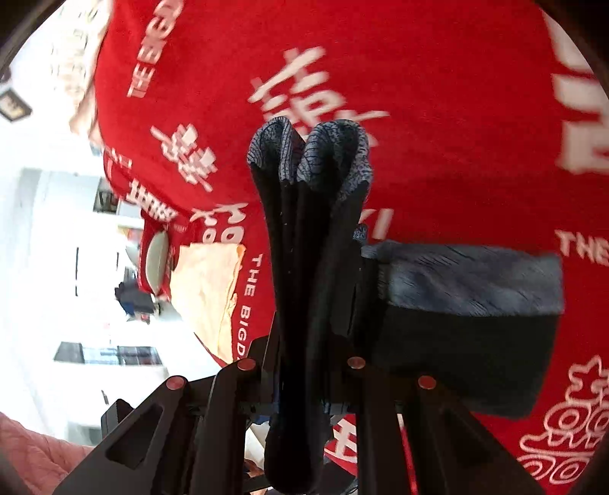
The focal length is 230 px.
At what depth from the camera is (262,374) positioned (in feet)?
0.249

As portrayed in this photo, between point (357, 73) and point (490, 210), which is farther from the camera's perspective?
point (490, 210)

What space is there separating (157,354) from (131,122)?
425.6cm

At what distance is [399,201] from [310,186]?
28.5 cm

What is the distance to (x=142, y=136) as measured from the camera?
42.1 cm

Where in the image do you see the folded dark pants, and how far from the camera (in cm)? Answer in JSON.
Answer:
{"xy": [312, 267], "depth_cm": 8.2}

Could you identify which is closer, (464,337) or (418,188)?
(464,337)

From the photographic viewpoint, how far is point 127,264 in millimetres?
3350

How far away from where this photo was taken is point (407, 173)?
255 millimetres

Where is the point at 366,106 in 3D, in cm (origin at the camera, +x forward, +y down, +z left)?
(18.7, -14.7, -6.5)

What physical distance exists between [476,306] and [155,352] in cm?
458.9

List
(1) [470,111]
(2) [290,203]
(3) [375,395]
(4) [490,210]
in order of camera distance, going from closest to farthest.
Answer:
(3) [375,395] → (2) [290,203] → (1) [470,111] → (4) [490,210]

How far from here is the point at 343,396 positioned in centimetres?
7.0

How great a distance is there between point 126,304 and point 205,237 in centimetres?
324.1

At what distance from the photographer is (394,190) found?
0.302 meters

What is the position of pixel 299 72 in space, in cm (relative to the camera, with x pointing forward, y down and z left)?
(18.0, -18.5, 0.1)

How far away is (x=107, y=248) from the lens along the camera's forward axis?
301.2 cm

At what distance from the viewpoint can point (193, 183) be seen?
0.557 metres
